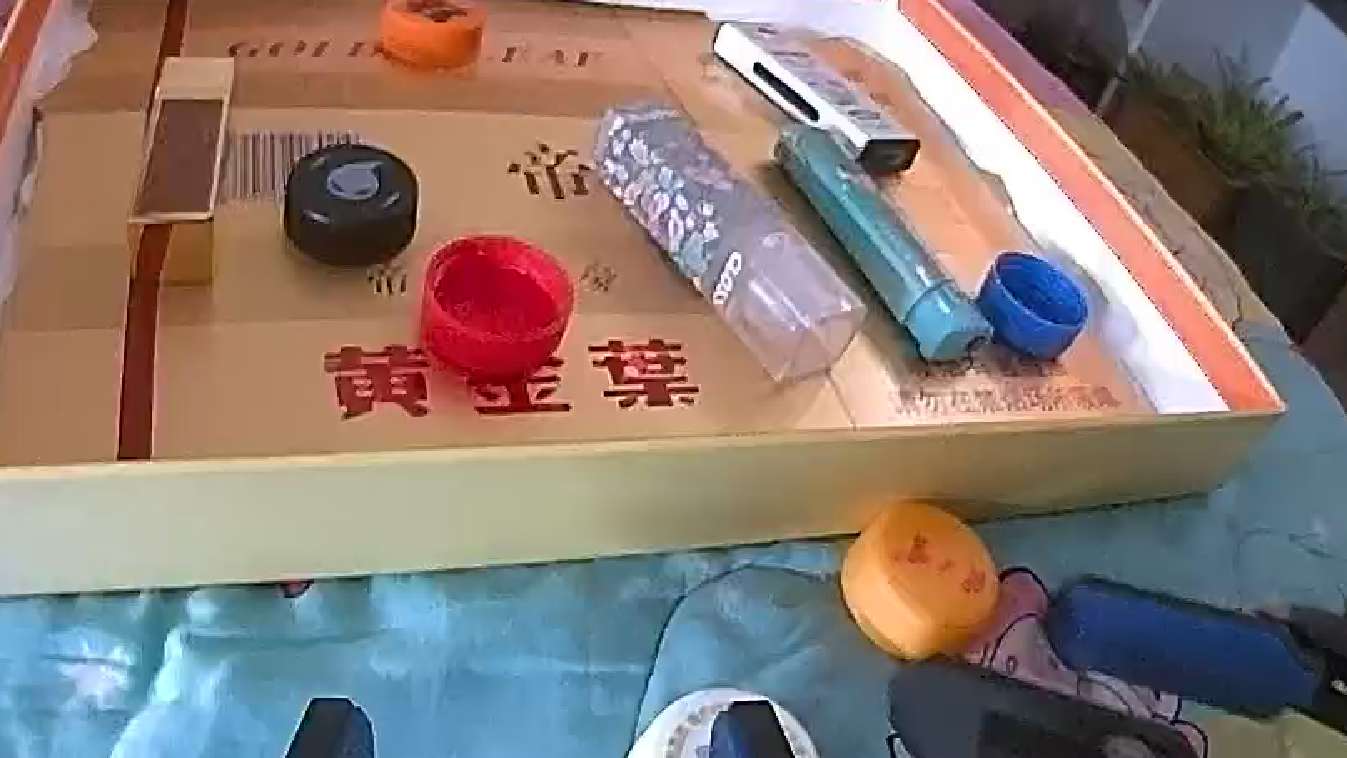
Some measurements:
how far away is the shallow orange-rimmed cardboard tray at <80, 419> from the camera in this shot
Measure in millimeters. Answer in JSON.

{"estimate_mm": 181}

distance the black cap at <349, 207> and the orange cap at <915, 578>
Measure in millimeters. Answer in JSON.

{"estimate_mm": 138}

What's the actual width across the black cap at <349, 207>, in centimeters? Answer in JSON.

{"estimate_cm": 2.9}

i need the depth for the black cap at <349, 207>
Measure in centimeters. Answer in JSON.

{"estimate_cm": 21.3}

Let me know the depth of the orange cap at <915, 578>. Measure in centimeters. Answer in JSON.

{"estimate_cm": 18.1}

